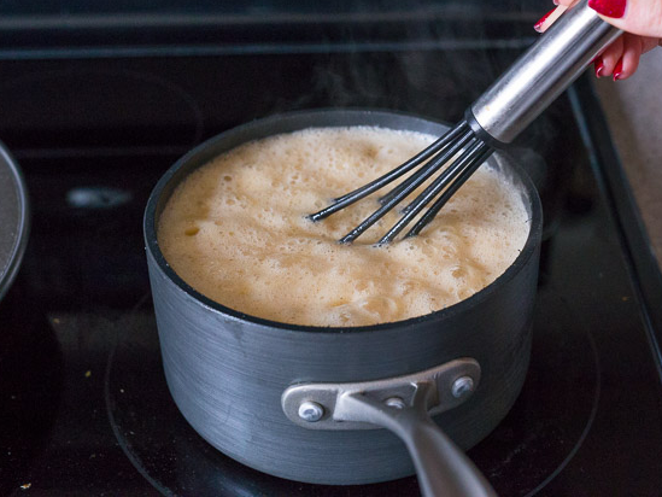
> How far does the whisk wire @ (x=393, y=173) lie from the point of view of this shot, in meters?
0.548
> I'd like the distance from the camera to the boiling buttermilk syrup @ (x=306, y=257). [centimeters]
54.8
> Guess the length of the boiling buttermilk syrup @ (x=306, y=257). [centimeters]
16.6
